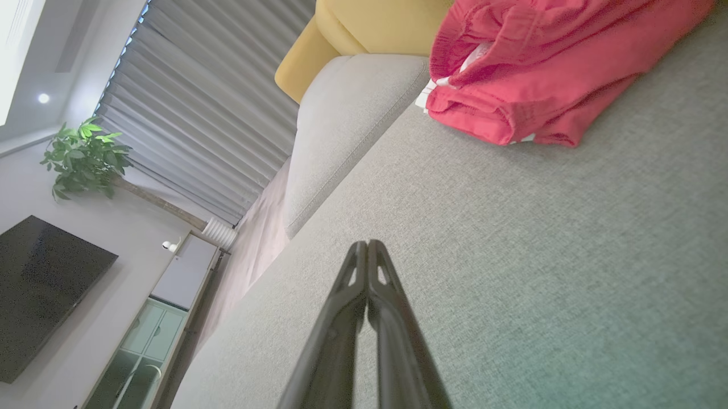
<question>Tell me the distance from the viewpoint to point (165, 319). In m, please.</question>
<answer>Depth: 2.125 meters.</answer>
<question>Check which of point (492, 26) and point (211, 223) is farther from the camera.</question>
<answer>I think point (211, 223).</answer>
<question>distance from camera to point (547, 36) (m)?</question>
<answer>0.144 meters or so.</answer>
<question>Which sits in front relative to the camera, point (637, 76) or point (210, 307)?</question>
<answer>Point (637, 76) is nearer.</answer>
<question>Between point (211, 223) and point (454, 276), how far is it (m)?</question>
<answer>I get 3.650 meters.</answer>
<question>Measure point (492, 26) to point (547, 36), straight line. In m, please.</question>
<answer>Straight line: 0.041 meters.</answer>
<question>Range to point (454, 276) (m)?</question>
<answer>0.174 meters or so.</answer>
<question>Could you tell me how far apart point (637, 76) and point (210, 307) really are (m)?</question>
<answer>Around 2.957 meters, point to point.</answer>
